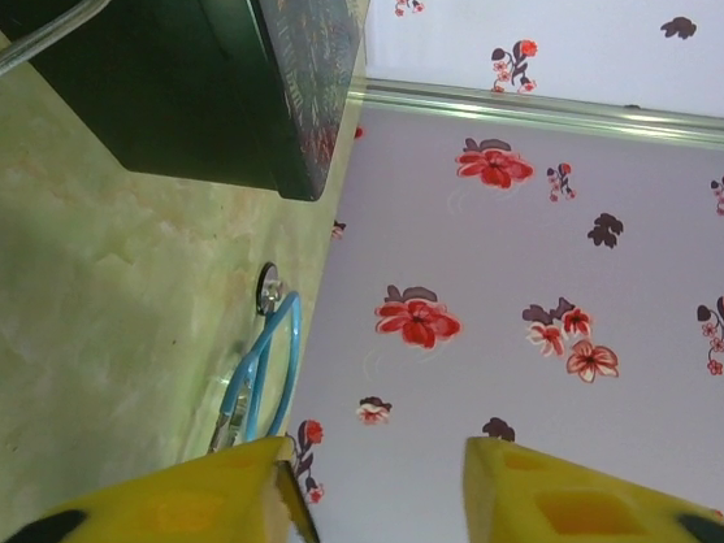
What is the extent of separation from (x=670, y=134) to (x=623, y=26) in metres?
0.218

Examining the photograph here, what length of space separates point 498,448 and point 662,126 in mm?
857

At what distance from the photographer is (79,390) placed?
0.214m

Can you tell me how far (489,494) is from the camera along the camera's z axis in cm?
7.7

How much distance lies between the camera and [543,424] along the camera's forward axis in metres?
0.660

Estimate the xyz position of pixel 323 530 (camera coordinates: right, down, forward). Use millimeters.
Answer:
(-48, 320, 629)

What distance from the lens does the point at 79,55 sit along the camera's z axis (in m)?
0.154

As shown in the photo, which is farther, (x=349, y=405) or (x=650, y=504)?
(x=349, y=405)

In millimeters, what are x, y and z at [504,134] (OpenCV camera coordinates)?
(229, -219, 810)

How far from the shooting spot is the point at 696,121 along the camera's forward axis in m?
0.766

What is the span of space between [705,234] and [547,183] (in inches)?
9.35

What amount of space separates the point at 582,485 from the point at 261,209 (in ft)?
1.174

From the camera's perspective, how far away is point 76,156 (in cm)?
19.1

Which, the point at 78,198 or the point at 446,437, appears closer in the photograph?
the point at 78,198

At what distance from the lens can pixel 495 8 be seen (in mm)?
660

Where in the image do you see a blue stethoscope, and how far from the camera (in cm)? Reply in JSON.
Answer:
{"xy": [261, 376], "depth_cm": 42.4}

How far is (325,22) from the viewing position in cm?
18.3

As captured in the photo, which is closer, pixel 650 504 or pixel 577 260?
pixel 650 504

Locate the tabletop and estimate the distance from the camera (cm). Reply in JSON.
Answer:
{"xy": [99, 311], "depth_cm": 21.9}
